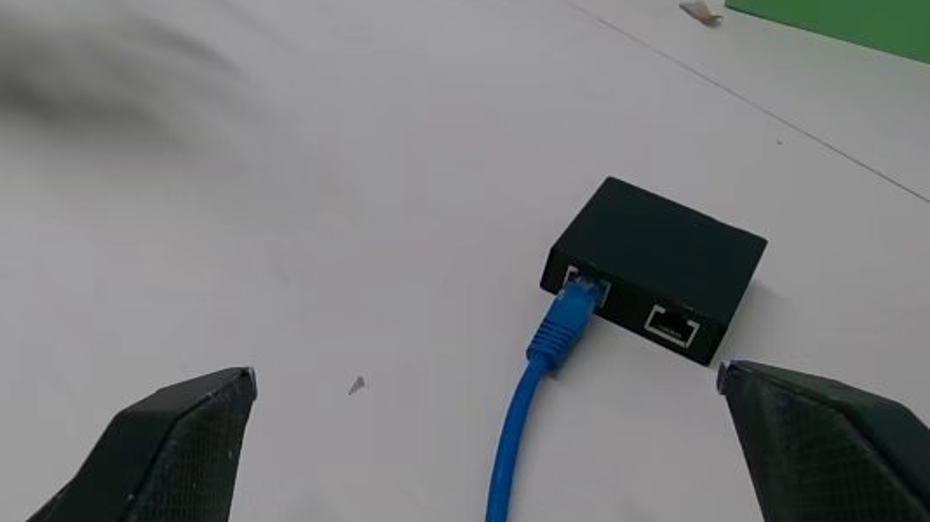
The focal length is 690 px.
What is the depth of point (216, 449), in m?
0.09
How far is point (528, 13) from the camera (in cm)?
35.3
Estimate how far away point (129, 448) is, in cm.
7.1
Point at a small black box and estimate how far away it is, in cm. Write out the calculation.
Pixel: (678, 268)
Edges: (570, 225), (737, 304)
Apparent span = sqrt((737 - 570)**2 + (304 - 225)**2) = 185 px
Physical span ~ 5.1 cm
Depth = focal length * physical span / apparent span = 690 * 5.1 / 185 = 19.0 cm
